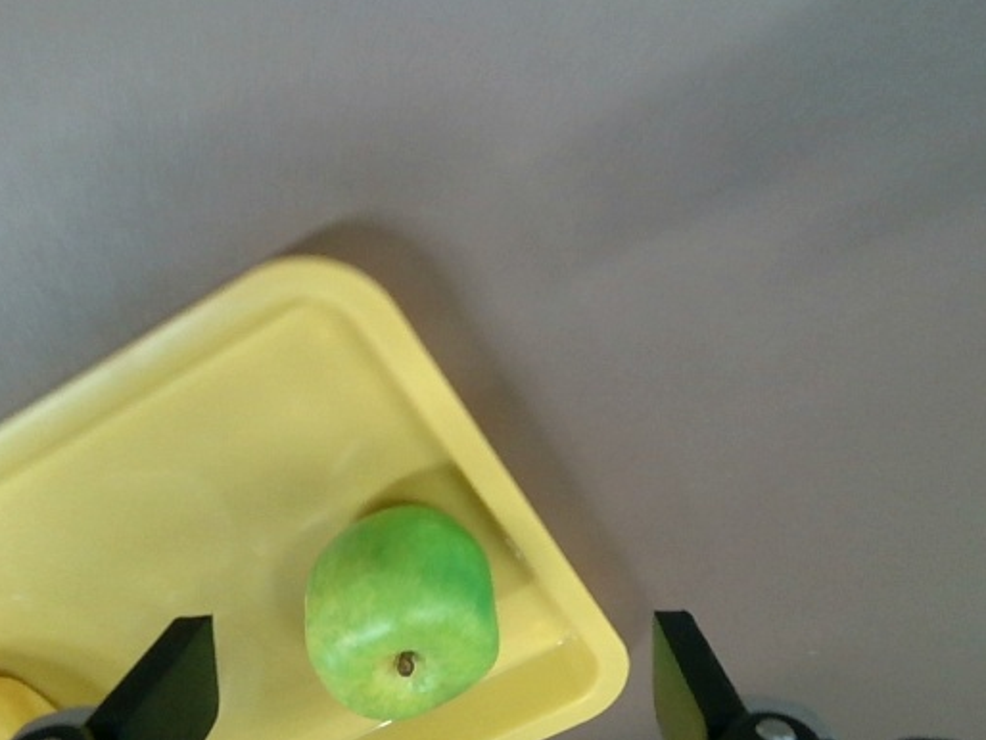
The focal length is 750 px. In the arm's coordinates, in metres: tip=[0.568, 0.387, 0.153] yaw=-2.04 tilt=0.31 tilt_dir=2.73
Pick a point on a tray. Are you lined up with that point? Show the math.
Tray: at (179, 484)
Going straight down, the gripper lands at: (444, 380)
Gap right in the picture ≈ -0.118 m
Gap up in the picture ≈ -0.060 m
Picture right, in the arm's axes = (cos(yaw), sin(yaw)) = (cos(-2.04), sin(-2.04)) = (-0.452, -0.892)
Picture up, in the arm's axes = (-sin(yaw), cos(yaw)) = (0.892, -0.452)
Move = gap right * picture right + gap up * picture up = -0.118 * (-0.452, -0.892) + (-0.060) * (0.892, -0.452) = (0.000, 0.132) m
Goal = tip + move = (0.568, 0.387) + (0.000, 0.132) = (0.568, 0.519) m
Distance to move = sqrt(0.000^2 + 0.132^2) = 0.132 m
Lined up (within 0.02 m)? 0.132 >= 0.02, so no
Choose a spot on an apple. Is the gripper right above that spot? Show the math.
Apple: at (399, 604)
Going straight down, the gripper lands at: (444, 380)
Gap right in the picture ≈ -0.019 m
Gap up in the picture ≈ -0.078 m
Picture right, in the arm's axes = (cos(yaw), sin(yaw)) = (cos(-2.04), sin(-2.04)) = (-0.452, -0.892)
Picture up, in the arm's axes = (-sin(yaw), cos(yaw)) = (0.892, -0.452)
Move = gap right * picture right + gap up * picture up = -0.019 * (-0.452, -0.892) + (-0.078) * (0.892, -0.452) = (-0.061, 0.052) m
Goal = tip + move = (0.568, 0.387) + (-0.061, 0.052) = (0.507, 0.439) m
Distance to move = sqrt((-0.061)^2 + 0.052^2) = 0.080 m
Lined up (within 0.02 m)? 0.080 >= 0.02, so no
